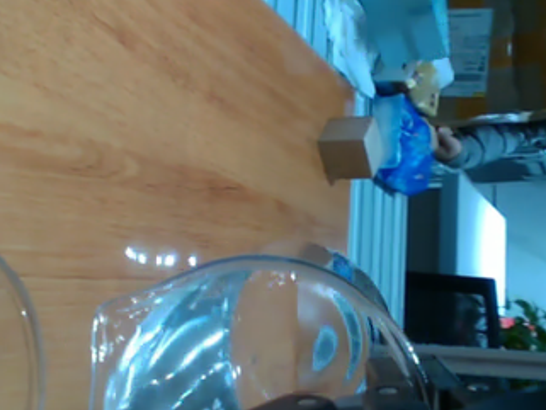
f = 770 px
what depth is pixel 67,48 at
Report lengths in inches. 17.1 inches
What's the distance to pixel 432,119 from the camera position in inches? 47.7 inches
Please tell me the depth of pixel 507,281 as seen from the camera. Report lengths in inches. 145.2 inches
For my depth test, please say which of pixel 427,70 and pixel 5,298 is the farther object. Pixel 427,70
